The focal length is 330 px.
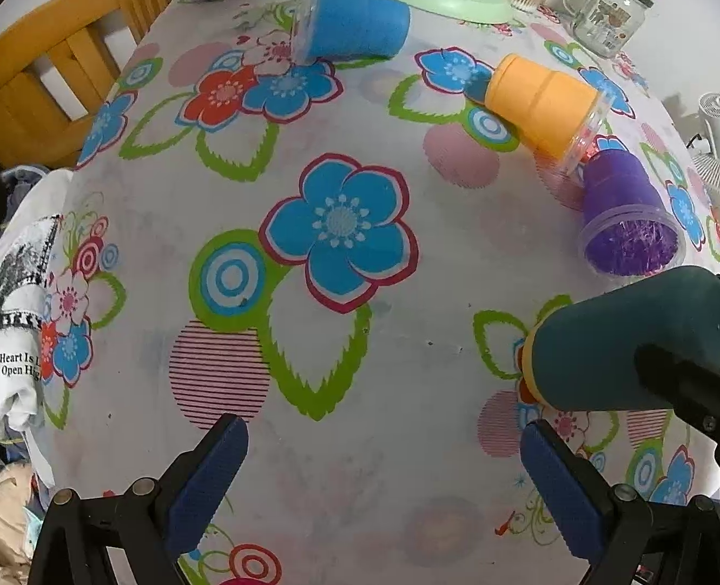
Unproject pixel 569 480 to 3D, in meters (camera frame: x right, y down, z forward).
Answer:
(0.056, 0.050, 0.066)

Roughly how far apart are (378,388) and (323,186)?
0.387 ft

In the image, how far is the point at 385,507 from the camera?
0.476 feet

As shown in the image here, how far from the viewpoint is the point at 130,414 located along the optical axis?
5.77 inches

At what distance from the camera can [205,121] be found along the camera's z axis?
0.199 metres

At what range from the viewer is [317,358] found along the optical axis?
163 mm

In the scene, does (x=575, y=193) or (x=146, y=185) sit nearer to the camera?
(x=146, y=185)

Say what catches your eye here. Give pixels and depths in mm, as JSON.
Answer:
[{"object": "floral tablecloth", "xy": [324, 387], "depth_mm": 160}]

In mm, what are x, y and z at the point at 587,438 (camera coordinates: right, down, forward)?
(145, 91, 160)

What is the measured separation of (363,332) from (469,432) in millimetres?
78

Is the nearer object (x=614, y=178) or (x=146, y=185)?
(x=614, y=178)

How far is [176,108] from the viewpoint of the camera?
0.202 meters

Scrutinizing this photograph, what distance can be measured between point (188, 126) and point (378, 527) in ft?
0.933

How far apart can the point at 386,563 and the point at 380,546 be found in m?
0.013

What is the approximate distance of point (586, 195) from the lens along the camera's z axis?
0.598ft

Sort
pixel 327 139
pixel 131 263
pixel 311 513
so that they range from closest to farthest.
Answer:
pixel 311 513 → pixel 131 263 → pixel 327 139

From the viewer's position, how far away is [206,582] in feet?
0.401

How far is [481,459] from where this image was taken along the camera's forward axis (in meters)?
0.155
